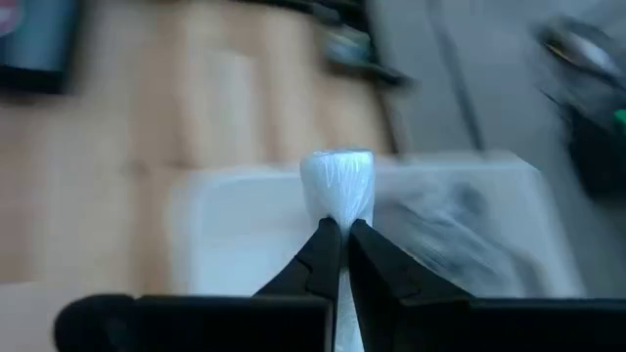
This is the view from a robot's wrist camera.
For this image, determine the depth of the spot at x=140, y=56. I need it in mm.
Estimated at 444 mm.
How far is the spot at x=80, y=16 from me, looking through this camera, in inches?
15.7 in.
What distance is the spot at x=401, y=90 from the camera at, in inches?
Around 24.1 in.
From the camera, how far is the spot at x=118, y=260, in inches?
Somewhere near 14.3 in.
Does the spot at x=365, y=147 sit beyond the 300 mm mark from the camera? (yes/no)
Yes
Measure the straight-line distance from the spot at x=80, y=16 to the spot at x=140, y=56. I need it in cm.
That's roughly 7.6 cm.
